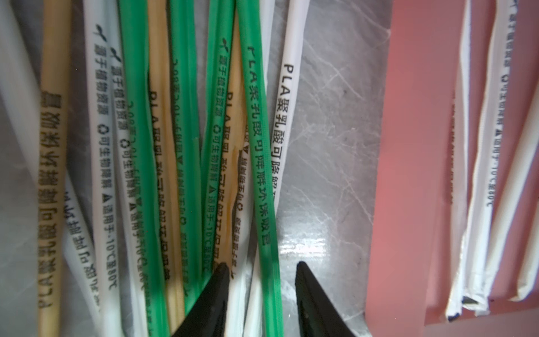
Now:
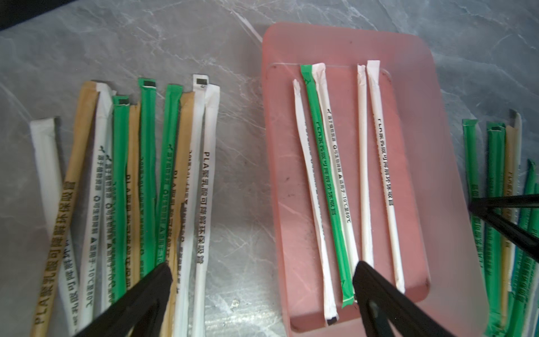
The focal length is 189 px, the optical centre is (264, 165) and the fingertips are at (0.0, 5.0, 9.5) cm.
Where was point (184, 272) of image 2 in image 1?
[241, 251]
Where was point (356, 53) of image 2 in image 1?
out of view
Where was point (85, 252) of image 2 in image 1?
[97, 215]
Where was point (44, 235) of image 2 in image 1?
[29, 181]
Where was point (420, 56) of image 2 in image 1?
out of view
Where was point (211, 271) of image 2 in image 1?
[279, 253]
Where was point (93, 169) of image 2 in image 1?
[90, 74]
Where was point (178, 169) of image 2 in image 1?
[235, 89]
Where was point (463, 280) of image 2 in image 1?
out of view
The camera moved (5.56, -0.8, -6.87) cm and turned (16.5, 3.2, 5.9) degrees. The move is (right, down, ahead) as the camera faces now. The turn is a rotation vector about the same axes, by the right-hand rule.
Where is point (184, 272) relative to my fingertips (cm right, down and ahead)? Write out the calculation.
Match in image 1: (241, 251)
Lens distortion: small
With the camera's turn undone = (241, 251) rotated by (-16.5, -3.2, -5.9) degrees = (238, 333)
Disparity in y = 333 - 272 = 61 px
Pixels from centre = 333 - 165 = 168 px
Depth = (focal length * move down - pixels from centre * move ahead) / disparity = (189 * (-0.8) - 168 * (-6.87)) / 61 = (-151.2 - (-1154.16)) / 61 = 1002.96 / 61 = 16.4 cm
Right of the camera ~ -7.0 cm
Down from the camera ~ 8.7 cm
Offset = (right, down, depth) - fingertips = (-7.0, 8.7, 16.4) - (0.0, 5.0, 9.5) = (-7.0, 3.7, 6.9) cm
Between the fingers? no
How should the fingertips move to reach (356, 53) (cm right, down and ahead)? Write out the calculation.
Match in image 1: out of view, so can't triangulate
Estimated depth ~ 20.1 cm
Right of the camera ~ 9.8 cm
Down from the camera ~ -11.2 cm
Offset = (right, down, depth) - fingertips = (9.8, -11.2, 20.1) - (0.0, 5.0, 9.5) = (9.8, -16.2, 10.6) cm
Between the fingers? no
